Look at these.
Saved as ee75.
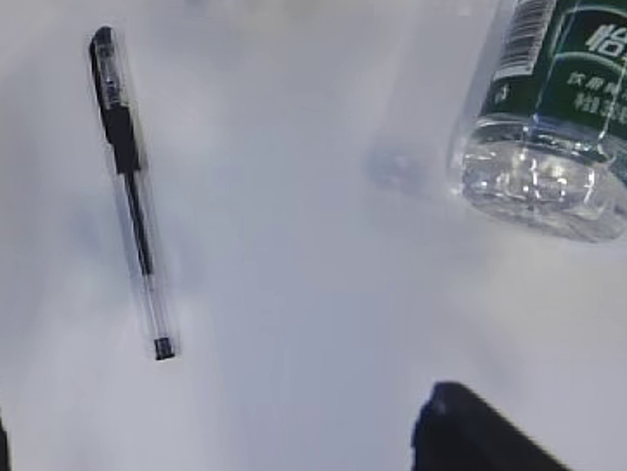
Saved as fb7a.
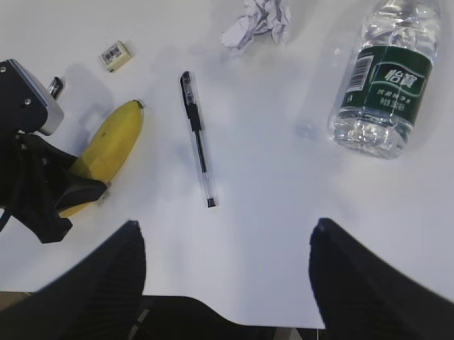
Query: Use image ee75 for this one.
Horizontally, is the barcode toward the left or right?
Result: right
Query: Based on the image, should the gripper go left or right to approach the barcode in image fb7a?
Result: left
